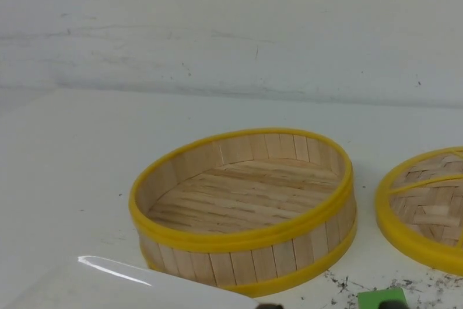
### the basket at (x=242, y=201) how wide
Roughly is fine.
8 in

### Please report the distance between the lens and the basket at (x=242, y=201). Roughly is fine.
22 in

